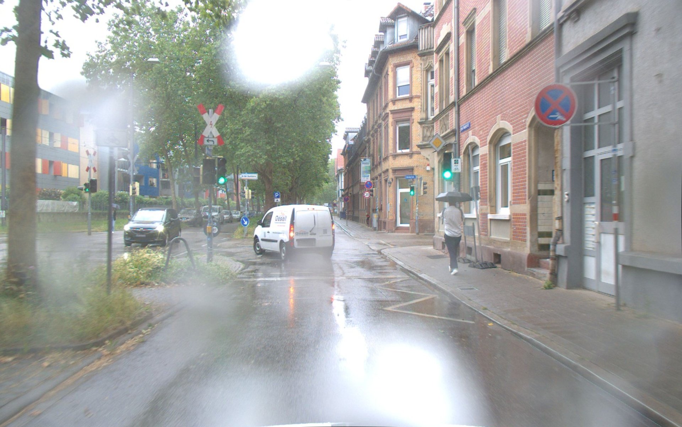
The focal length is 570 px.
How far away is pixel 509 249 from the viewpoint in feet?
45.0

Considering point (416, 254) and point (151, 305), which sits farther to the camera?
point (416, 254)

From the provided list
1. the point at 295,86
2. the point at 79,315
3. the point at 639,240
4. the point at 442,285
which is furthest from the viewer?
the point at 295,86

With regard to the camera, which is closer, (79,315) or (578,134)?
(79,315)

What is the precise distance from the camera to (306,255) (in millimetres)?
18779

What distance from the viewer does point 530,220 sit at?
41.0 ft

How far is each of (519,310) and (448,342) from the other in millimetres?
5233

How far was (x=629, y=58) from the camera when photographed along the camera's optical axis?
324 inches

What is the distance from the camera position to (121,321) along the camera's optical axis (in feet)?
23.2

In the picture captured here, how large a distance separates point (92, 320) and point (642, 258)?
708 centimetres

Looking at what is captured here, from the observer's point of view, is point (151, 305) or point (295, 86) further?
point (295, 86)

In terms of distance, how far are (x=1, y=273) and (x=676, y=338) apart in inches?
326

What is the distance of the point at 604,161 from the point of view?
31.6ft

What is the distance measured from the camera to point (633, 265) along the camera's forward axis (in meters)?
8.32

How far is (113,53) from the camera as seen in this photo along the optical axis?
25.9 ft

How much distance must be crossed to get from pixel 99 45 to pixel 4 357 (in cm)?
416

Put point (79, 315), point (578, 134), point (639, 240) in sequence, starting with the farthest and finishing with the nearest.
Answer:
point (578, 134) > point (639, 240) > point (79, 315)

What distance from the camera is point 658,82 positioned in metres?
7.72

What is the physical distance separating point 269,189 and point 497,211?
34.0 m

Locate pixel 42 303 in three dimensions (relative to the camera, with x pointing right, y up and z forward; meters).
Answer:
(-3.66, -1.07, 6.90)

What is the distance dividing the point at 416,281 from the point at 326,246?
20.4ft

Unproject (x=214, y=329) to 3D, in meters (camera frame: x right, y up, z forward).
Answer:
(-1.80, -1.54, 7.77)

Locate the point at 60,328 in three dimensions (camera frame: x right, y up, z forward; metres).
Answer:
(-3.10, -1.23, 6.21)
